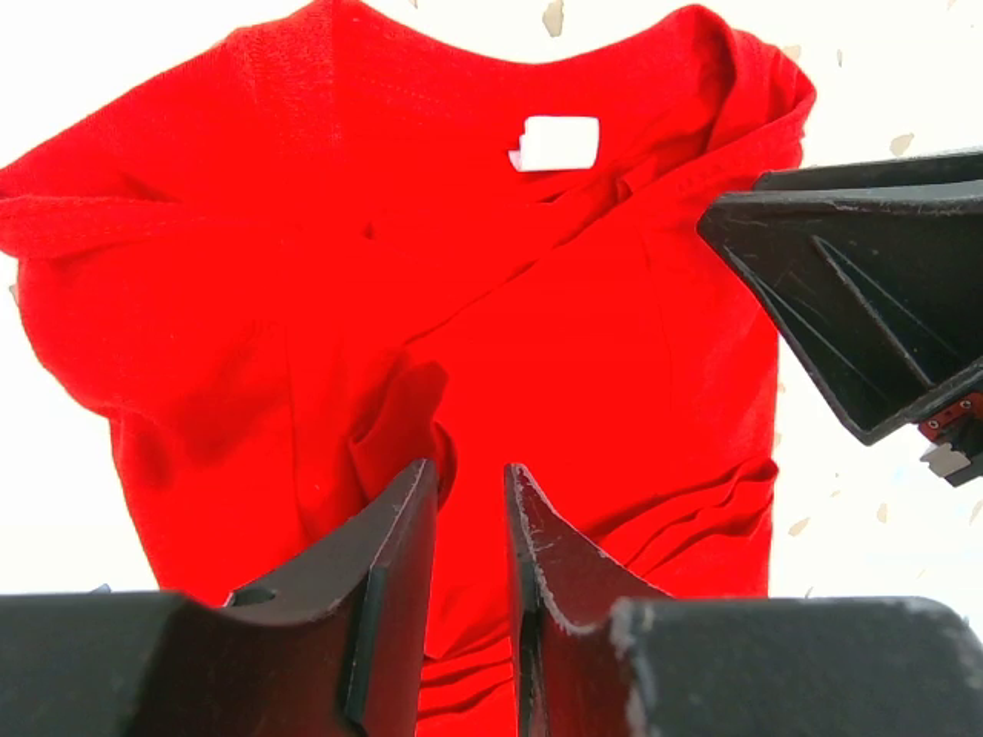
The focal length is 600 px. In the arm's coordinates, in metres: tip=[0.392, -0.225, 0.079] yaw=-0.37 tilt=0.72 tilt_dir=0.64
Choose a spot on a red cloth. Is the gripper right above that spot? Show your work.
Red cloth: pixel (295, 269)
Going straight down, the gripper lands at: (407, 414)
Gap right in the picture ~ -0.031 m
Gap up in the picture ~ 0.047 m
Picture right, in the arm's axes = (cos(yaw), sin(yaw)) = (cos(-0.37), sin(-0.37)) = (0.932, -0.362)
Picture up, in the arm's axes = (-sin(yaw), cos(yaw)) = (0.362, 0.932)
Move = gap right * picture right + gap up * picture up = -0.031 * (0.932, -0.362) + 0.047 * (0.362, 0.932) = (-0.012, 0.055) m
New position = tip + move = (0.392, -0.225) + (-0.012, 0.055) = (0.380, -0.170) m
Distance to move = sqrt((-0.012)**2 + 0.055**2) = 0.056 m
Lined up (within 0.02 m)? 0.056 >= 0.02, so no
